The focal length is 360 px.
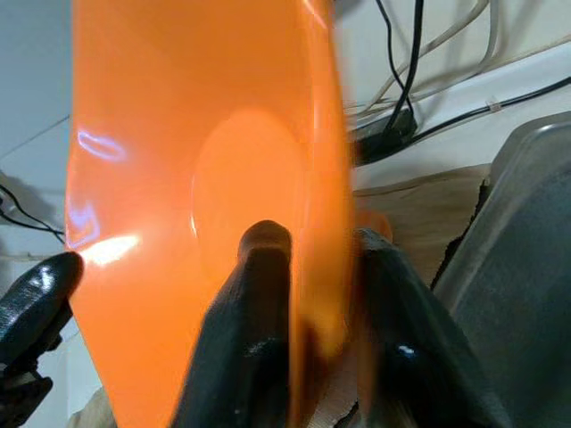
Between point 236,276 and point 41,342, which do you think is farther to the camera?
point 41,342

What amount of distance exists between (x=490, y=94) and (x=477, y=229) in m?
0.218

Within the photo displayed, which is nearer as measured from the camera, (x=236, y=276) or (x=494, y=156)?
(x=236, y=276)

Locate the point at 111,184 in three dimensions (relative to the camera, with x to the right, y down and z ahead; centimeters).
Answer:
(-10.8, -1.5, 21.7)

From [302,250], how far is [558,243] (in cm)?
28.1

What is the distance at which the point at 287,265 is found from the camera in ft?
0.216

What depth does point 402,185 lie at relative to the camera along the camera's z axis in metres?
0.378

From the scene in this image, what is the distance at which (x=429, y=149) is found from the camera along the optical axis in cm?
41.8

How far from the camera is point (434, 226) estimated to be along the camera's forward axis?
28.3 cm

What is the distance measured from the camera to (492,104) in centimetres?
38.4

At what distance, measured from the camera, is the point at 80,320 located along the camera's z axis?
7.94 inches

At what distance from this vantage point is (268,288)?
0.060 metres

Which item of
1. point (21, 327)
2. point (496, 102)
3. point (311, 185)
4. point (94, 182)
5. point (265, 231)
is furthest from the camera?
point (496, 102)

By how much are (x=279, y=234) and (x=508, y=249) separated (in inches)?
9.08

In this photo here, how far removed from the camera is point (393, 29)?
42.0cm

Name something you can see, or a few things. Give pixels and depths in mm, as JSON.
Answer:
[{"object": "bowl", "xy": [204, 133], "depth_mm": 187}]

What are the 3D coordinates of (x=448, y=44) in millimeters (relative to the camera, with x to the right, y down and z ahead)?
(185, -188, 401)
